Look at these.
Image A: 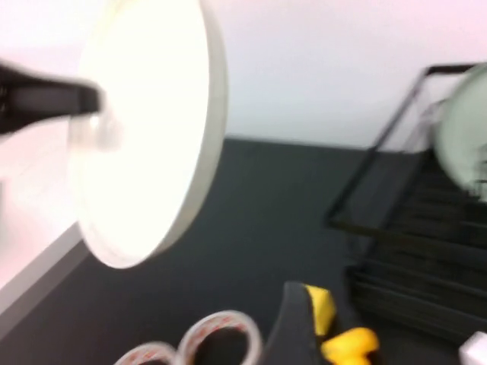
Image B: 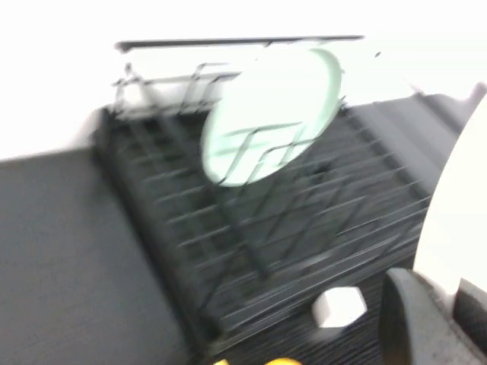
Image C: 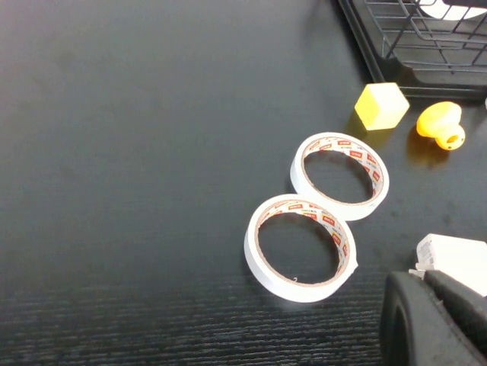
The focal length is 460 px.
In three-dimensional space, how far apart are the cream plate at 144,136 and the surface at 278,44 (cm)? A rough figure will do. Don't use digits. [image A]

forty-seven centimetres

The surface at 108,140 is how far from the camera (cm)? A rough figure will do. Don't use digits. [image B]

fifty-six centimetres

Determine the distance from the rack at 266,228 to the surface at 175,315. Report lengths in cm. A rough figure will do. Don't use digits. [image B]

seventeen centimetres

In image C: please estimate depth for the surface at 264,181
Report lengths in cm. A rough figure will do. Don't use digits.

forty-four centimetres

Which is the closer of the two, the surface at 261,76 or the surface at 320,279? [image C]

the surface at 320,279

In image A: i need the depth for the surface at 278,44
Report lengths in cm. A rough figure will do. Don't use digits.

seventy-two centimetres

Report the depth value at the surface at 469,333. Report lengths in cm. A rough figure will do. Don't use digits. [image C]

nine centimetres

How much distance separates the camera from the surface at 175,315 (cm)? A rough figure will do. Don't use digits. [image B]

forty-six centimetres

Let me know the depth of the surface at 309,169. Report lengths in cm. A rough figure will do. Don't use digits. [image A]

sixty-nine centimetres

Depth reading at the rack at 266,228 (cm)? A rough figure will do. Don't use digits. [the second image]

fifty-eight centimetres

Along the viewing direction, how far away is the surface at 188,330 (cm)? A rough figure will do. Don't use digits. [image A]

fifty-three centimetres

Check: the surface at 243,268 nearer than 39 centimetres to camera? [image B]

nope

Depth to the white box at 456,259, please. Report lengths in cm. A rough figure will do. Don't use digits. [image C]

thirty-nine centimetres

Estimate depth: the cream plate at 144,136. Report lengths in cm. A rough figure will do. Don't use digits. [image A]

thirty-two centimetres

